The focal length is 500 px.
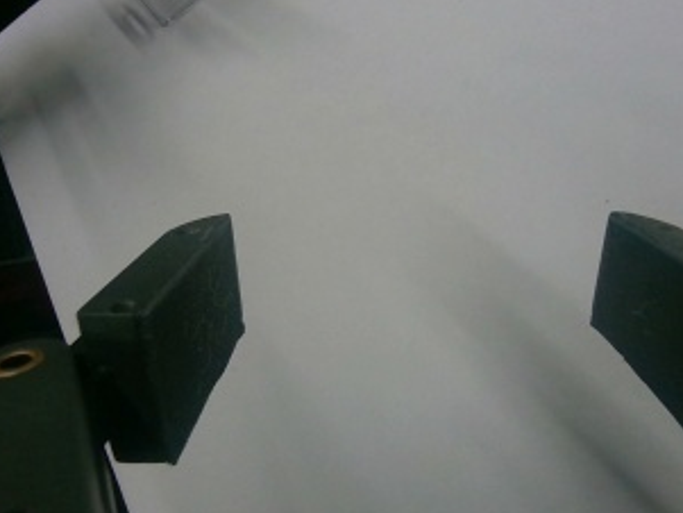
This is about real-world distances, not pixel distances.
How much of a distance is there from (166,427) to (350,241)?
123 millimetres

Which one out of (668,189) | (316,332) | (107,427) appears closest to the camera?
(107,427)

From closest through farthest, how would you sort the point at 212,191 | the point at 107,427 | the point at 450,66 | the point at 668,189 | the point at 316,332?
1. the point at 107,427
2. the point at 668,189
3. the point at 316,332
4. the point at 450,66
5. the point at 212,191

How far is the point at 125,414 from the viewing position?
0.077 meters

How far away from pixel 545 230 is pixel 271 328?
0.105 m

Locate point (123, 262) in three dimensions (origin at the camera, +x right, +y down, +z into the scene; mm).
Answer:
(-105, 3, 248)

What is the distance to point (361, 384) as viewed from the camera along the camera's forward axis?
16.2 cm

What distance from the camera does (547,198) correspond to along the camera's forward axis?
165mm

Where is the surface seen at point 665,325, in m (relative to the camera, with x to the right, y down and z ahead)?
(0.054, 0.012, 0.078)

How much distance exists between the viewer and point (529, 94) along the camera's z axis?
0.621ft

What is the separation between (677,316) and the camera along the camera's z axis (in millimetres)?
75

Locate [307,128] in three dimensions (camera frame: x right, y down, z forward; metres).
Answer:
(-0.016, -0.061, 0.236)

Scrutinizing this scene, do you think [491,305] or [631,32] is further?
[631,32]

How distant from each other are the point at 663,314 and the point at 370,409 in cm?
9.8

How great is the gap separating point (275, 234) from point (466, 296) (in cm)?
8.8

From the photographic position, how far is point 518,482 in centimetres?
12.8

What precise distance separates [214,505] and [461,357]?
0.094 metres

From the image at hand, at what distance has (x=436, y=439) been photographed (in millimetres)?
143

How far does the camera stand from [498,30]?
0.701 ft

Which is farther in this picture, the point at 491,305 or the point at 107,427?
the point at 491,305

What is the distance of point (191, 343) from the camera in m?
0.086

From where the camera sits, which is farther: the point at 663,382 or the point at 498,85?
the point at 498,85

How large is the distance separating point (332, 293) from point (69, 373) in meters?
0.119
